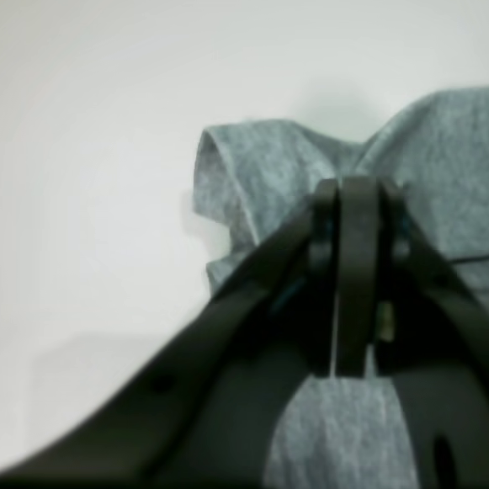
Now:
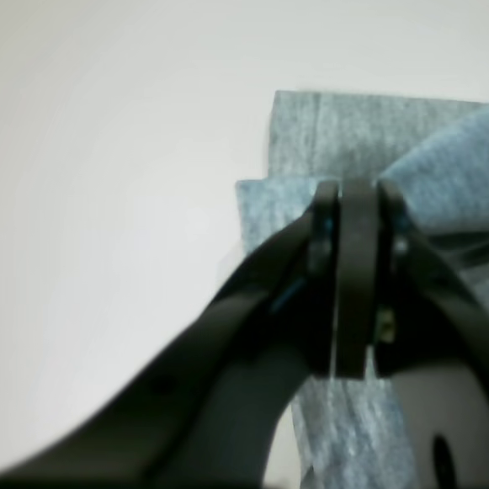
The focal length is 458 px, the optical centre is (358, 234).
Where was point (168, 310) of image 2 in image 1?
out of view
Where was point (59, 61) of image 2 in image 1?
out of view
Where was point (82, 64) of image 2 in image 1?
out of view
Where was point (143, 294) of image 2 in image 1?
out of view
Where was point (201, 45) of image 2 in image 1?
[130, 151]
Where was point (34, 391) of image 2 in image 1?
out of view
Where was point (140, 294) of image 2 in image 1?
out of view
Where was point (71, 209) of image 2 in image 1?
out of view
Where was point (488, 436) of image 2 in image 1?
on the gripper
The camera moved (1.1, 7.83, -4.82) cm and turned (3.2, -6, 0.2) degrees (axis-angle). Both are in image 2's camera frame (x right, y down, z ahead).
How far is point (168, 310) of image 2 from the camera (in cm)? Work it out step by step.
Match in image 1: out of view, so can't triangulate
Depth ≈ 22.4 cm
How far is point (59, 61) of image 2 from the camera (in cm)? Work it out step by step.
Match in image 1: out of view, so can't triangulate
Depth ≈ 24.3 cm
